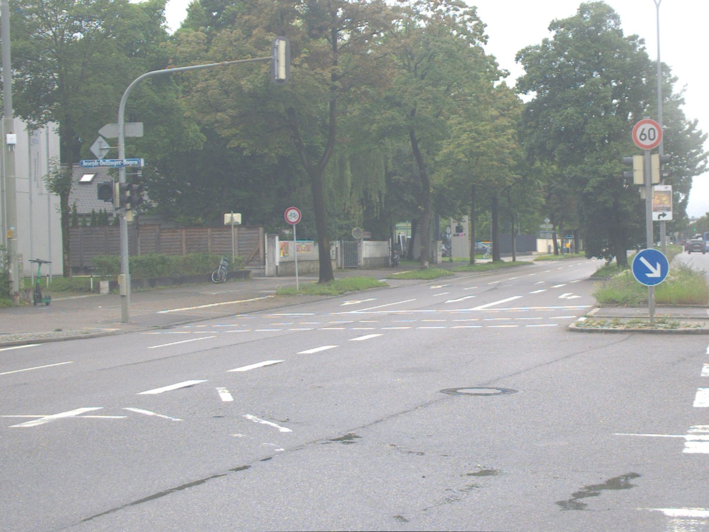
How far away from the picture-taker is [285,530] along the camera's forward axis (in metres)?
8.20

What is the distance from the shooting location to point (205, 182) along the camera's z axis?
69.9 metres

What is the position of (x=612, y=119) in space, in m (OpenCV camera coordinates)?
(10.14, -5.73, 59.58)

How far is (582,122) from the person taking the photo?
5970 centimetres

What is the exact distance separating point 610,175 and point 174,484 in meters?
50.5

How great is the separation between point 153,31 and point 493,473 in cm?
4913

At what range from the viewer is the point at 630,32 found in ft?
201

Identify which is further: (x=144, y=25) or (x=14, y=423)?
(x=144, y=25)

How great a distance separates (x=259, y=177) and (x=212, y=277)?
1300 centimetres

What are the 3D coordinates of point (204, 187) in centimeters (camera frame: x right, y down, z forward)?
(-693, -361, 7016)

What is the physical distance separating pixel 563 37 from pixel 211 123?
14.5m

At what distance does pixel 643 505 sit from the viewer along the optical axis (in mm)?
8733

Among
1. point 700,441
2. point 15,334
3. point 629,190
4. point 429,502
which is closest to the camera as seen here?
point 429,502

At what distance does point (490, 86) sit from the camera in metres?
76.9

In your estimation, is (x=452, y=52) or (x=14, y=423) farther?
(x=452, y=52)

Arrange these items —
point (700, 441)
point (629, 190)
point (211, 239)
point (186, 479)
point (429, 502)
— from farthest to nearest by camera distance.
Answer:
point (211, 239) → point (629, 190) → point (700, 441) → point (186, 479) → point (429, 502)

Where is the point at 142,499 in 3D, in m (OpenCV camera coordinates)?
(-1.28, 1.41, 9.22)

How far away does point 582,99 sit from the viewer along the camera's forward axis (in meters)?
60.3

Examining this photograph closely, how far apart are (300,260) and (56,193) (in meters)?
17.9

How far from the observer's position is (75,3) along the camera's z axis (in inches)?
2009

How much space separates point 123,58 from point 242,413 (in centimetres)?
3888

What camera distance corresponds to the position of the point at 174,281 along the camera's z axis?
54.4 m

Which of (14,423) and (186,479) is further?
(14,423)
